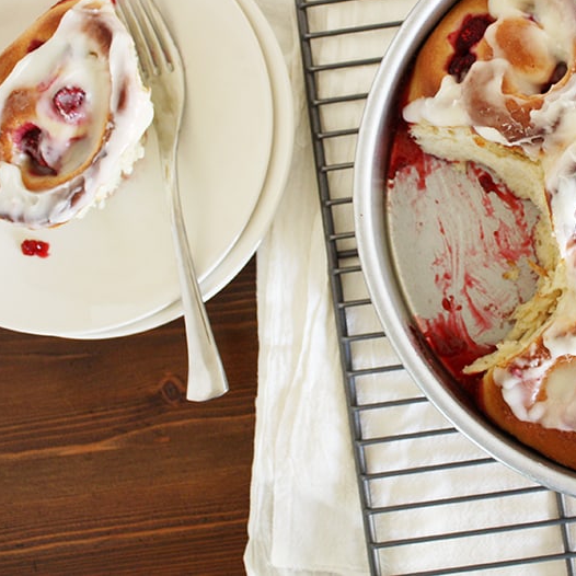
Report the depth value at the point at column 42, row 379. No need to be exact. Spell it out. fifty-six centimetres
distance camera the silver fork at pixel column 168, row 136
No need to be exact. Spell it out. fifty-two centimetres
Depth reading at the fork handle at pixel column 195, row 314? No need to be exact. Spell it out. fifty centimetres
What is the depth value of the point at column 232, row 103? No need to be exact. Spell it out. fifty-one centimetres
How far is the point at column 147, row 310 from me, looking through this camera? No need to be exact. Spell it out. fifty-two centimetres
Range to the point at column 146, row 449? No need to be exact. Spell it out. fifty-six centimetres
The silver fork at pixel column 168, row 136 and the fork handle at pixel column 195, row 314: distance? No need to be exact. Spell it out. eight centimetres
